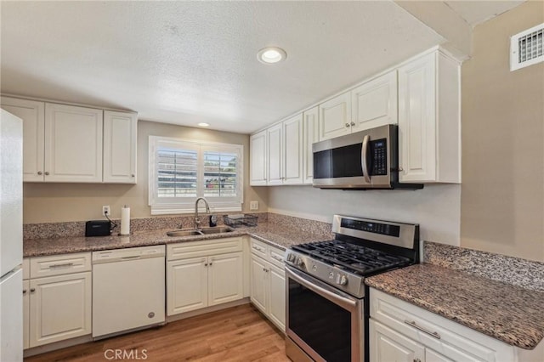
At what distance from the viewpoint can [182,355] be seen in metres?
2.12

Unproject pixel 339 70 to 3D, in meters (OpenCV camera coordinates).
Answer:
(0.47, -0.78, 1.76)

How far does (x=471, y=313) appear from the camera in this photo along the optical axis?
1.07 metres

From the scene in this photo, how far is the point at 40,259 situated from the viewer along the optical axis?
81.8 inches

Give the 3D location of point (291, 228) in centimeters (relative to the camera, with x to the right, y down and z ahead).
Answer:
(26, 60, 321)

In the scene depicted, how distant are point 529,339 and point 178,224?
10.4 ft

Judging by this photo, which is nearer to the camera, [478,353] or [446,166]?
[478,353]

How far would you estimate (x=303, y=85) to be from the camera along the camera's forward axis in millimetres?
2023

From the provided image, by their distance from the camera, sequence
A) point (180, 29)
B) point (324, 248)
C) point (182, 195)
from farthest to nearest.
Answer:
point (182, 195) → point (324, 248) → point (180, 29)

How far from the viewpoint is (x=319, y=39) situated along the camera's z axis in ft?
4.62

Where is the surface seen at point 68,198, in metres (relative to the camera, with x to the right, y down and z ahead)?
(-2.18, 0.19, 2.69)

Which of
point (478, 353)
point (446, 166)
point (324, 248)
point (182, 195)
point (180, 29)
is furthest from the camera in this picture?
point (182, 195)

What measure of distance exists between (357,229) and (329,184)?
49 centimetres

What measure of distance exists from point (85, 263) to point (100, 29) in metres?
1.93

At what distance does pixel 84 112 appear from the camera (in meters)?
2.54

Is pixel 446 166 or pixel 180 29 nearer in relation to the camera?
pixel 180 29

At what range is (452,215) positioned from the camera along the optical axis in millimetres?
1649

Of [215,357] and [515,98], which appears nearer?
[515,98]

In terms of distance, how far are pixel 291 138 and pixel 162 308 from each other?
7.26ft

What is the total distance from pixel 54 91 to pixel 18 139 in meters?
0.83

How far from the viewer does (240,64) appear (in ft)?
5.49

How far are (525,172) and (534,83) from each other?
473mm

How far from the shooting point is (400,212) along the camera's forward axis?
197 cm
